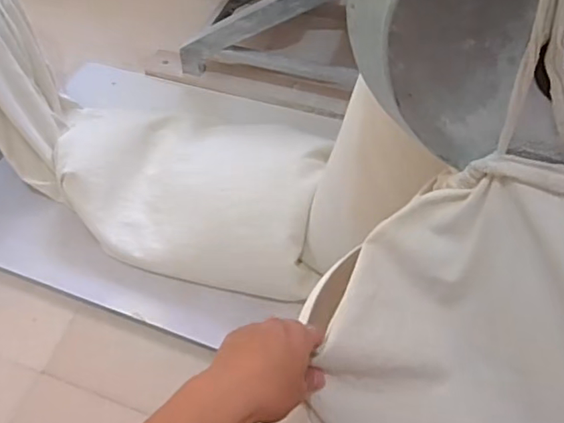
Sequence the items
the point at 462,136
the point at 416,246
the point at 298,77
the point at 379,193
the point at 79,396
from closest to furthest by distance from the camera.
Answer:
the point at 462,136, the point at 416,246, the point at 379,193, the point at 79,396, the point at 298,77

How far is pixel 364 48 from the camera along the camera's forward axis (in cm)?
44.1

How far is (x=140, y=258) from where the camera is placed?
39.15 inches

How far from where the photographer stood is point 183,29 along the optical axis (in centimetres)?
151.6

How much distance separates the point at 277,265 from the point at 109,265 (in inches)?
12.67

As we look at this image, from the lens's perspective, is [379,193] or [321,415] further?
[379,193]

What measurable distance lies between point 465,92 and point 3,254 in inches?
36.68

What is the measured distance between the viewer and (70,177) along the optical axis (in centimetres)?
100.0

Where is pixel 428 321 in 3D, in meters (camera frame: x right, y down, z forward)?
(0.127, 0.094, 0.506)

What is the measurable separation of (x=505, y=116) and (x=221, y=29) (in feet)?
2.924

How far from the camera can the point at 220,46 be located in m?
1.216

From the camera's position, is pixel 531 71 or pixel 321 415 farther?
pixel 321 415

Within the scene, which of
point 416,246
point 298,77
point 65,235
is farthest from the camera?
point 298,77

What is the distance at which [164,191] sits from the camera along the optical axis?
3.398 feet

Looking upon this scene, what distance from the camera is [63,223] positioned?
1.058m

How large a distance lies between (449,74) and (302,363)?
24.9 centimetres

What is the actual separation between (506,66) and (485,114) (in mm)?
47

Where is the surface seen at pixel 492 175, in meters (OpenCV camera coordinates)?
(0.169, -0.032, 0.453)

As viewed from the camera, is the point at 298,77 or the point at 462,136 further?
the point at 298,77

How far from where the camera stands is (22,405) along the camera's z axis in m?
0.896

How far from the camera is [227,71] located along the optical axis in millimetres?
1323

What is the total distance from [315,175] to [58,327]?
53.1 centimetres

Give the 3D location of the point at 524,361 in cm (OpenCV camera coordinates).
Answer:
(19.5, 11.8, 47.7)
